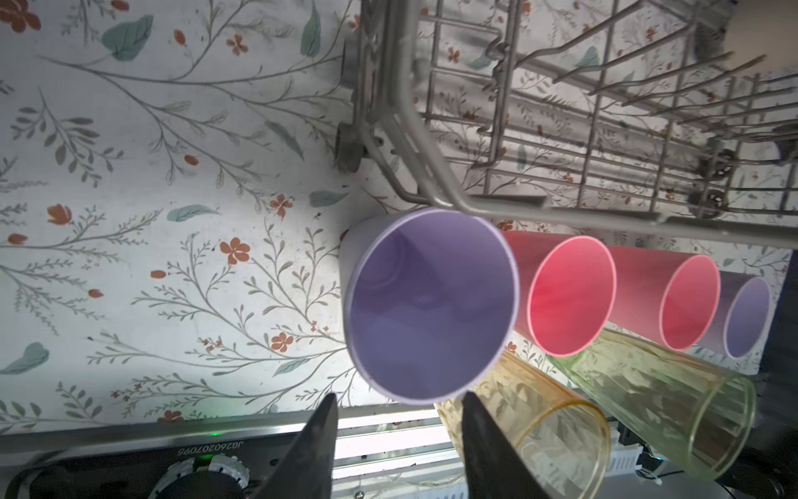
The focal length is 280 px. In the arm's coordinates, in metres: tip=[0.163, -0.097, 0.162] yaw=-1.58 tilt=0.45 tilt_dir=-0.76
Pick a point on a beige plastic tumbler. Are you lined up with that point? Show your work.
Beige plastic tumbler: at (528, 396)
Spot straight below the gripper: (375, 365)
Gap right in the image ≈ 0.088 m
Gap up in the image ≈ -0.034 m
Image right, in the arm's axes = (cos(yaw), sin(yaw)) = (cos(-1.58), sin(-1.58)) = (-0.009, -1.000)
Image up, in the arm's axes = (-sin(yaw), cos(yaw)) = (1.000, -0.009)
Move = gap right · image right + gap up · image up = 0.088 · (-0.009, -1.000) + (-0.034) · (1.000, -0.009) = (-0.035, -0.088) m
Target = tip + move = (0.163, -0.097) + (-0.035, -0.088) = (0.128, -0.185) m
Length of the move = √((-0.035)² + (-0.088)²) = 0.095 m
Lined up (within 0.02 m)? 0.095 ≥ 0.02, so no
